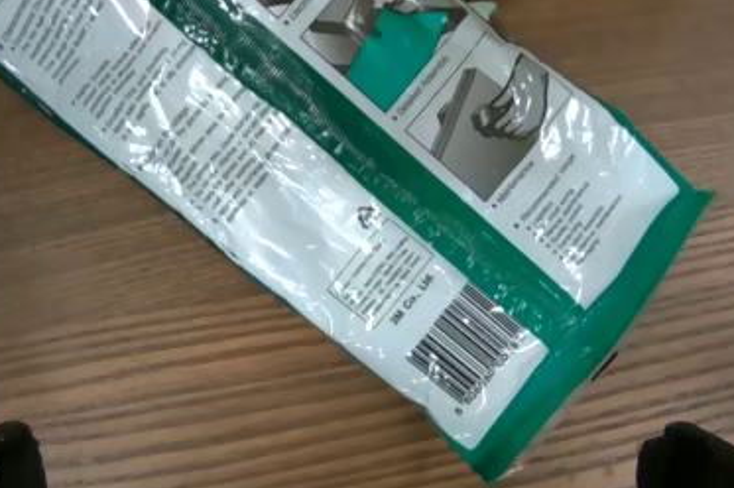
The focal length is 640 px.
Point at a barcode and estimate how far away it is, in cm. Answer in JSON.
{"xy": [475, 343], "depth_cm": 23.1}
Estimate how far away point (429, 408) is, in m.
0.233
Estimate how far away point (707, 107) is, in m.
0.287
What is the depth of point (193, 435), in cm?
24.8
